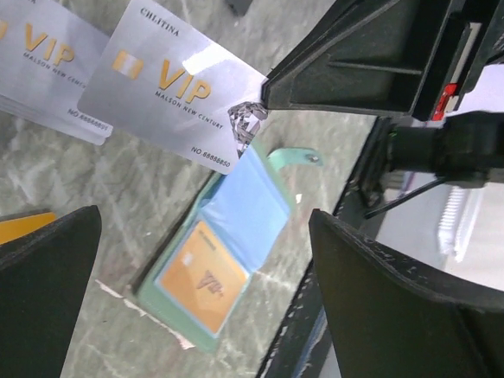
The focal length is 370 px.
[request] What's the z-distance of the silvery-white card @ column 172, row 90 from the camera?
(a) 4in
(b) 3in
(c) 6in
[reply] c
[request] if the hand moves 0.6in straight ahead, does it still fall short of the orange-gold card @ column 202, row 278
(a) Yes
(b) No
[reply] a
[request] Am I to the right of the silvery-white card @ column 172, row 90, meaning I should slide left?
(a) No
(b) Yes
[reply] b
